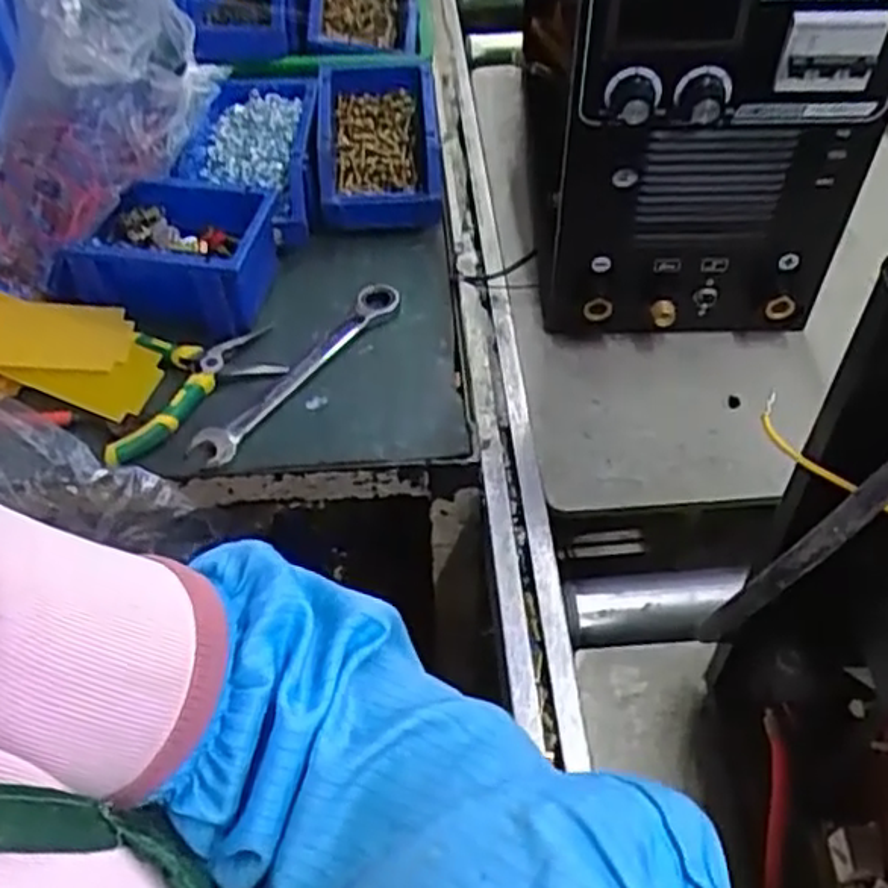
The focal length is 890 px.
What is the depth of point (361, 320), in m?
0.654
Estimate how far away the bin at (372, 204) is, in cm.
78.2
